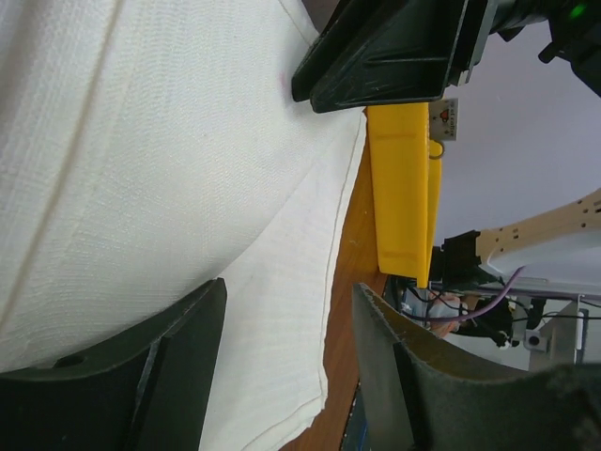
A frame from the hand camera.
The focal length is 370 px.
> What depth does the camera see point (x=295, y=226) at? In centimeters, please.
roughly 22.1 centimeters
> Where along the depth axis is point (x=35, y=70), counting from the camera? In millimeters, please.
roughly 86 millimeters
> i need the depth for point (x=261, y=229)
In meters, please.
roughly 0.185 meters
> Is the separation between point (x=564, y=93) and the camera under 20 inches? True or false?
false
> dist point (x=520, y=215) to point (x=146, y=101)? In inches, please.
roughly 36.1 inches
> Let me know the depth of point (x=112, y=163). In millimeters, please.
roughly 105 millimeters
